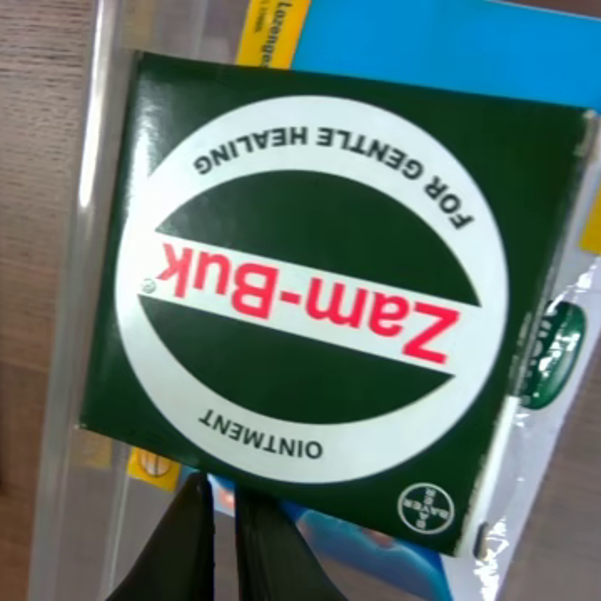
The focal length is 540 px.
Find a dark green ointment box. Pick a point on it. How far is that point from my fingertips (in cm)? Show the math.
Where the fingertips would meet: at (236, 497), depth ≈ 9.5 cm
Dark green ointment box: at (339, 209), depth ≈ 8.0 cm
Forward = object depth - fingertip depth = 8.0 - 9.5 = -1.5 cm
Right of the fingertips ≈ 1.5 cm
Down from the fingertips ≈ -4.8 cm
Straight-line distance = √(forward² + right² + down²) = √((-1.5)² + 1.5² + (-4.8)²) = 5.2 cm
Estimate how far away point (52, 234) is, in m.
0.20
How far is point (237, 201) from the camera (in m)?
0.08
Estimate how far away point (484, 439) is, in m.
0.08
